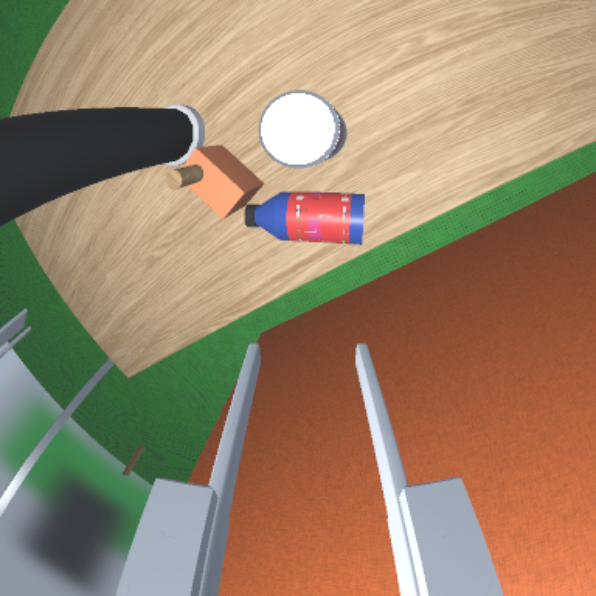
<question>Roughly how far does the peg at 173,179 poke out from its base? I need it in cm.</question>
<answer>4.5 cm</answer>
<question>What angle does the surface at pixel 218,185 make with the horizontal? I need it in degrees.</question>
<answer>0°</answer>
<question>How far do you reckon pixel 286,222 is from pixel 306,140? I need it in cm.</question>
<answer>11.0 cm</answer>
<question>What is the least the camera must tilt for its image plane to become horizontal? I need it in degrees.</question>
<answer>33°</answer>
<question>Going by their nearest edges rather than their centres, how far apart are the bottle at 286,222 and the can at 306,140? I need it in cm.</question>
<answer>3.5 cm</answer>
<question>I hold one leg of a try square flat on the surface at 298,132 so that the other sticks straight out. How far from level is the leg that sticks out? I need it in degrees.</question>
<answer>90°</answer>
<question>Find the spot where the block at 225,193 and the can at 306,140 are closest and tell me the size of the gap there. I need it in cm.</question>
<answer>5.9 cm</answer>
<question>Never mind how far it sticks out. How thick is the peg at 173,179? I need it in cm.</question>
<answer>2.2 cm</answer>
